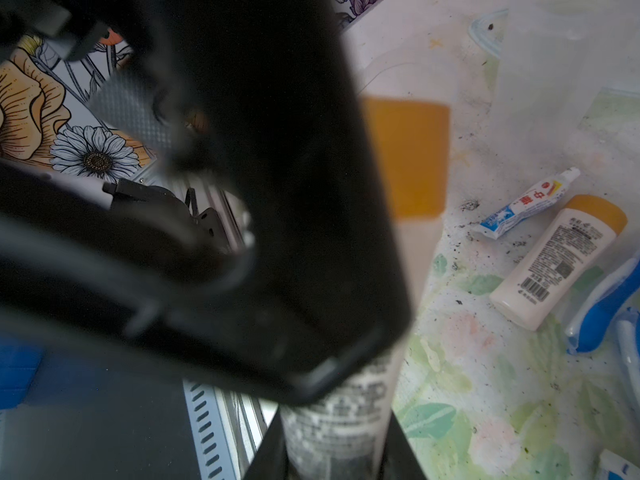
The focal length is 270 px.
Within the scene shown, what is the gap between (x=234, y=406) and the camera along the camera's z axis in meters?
0.29

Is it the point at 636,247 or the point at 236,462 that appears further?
the point at 236,462

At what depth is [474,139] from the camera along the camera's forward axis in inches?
11.46

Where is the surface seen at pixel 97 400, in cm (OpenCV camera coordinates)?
(-30.3, 20.5, 37.3)

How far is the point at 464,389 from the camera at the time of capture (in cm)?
21.8

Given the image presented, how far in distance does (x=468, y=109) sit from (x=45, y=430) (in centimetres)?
69.5

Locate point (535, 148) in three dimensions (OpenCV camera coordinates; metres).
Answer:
(0.215, -0.085, 0.263)

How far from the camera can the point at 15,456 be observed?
39.8cm

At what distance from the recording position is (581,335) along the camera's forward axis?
7.75 inches

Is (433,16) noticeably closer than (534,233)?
No

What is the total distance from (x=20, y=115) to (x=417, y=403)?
64.3cm

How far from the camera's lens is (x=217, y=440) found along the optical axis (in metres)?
0.28

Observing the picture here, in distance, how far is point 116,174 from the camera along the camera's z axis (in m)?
0.54

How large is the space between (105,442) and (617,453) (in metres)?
0.52

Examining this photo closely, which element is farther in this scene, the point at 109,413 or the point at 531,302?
the point at 109,413

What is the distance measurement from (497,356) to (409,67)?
34.0 centimetres

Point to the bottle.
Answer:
(340, 424)

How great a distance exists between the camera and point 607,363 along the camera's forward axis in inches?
7.45
